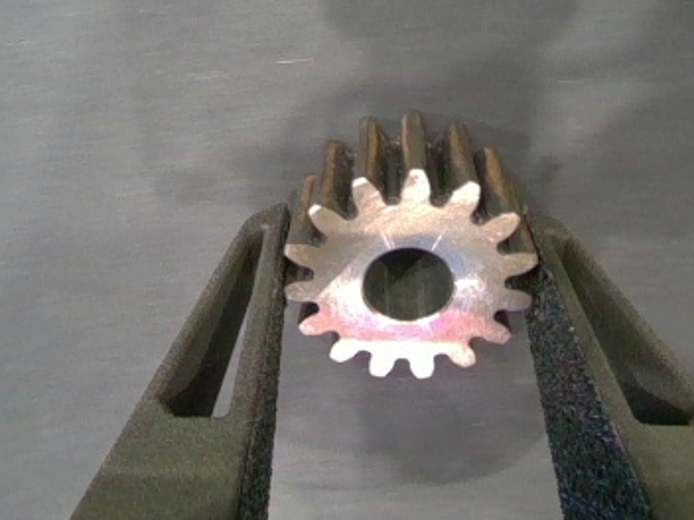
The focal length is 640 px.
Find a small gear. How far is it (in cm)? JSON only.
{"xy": [407, 225], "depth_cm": 10.3}
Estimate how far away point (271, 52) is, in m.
0.11
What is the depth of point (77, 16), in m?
0.11
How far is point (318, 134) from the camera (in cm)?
11.6
